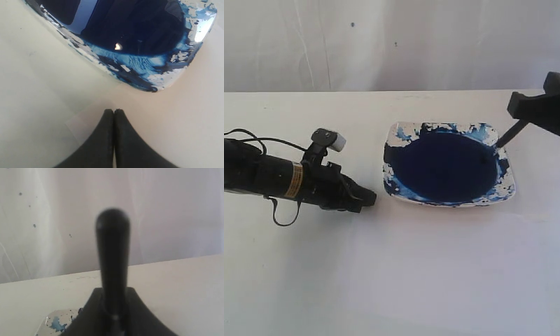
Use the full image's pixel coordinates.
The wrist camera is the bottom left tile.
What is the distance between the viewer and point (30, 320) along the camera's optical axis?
1.663ft

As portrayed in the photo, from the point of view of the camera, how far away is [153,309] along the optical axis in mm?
467

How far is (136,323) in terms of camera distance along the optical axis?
0.264 feet

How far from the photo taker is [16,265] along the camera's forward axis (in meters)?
0.749

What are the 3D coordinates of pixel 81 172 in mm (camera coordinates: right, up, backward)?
(-85, 220, -580)

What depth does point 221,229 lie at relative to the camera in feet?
2.099

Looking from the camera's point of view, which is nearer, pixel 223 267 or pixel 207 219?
pixel 223 267

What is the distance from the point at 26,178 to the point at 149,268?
1.436ft

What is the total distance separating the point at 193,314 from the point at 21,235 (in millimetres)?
559

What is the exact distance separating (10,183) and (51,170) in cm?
13.5

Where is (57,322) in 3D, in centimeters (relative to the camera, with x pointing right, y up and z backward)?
(-11.7, -15.3, -45.8)

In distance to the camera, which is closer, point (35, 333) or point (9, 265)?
point (35, 333)

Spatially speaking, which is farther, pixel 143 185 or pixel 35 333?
pixel 143 185

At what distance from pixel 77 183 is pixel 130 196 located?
157 millimetres

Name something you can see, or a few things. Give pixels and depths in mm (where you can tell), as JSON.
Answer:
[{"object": "paint-stained dish", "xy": [55, 323], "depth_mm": 457}, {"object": "brush handle", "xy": [112, 249]}]

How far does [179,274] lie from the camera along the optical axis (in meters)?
0.556

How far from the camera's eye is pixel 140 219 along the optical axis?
2.106ft

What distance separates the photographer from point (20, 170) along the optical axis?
0.594m
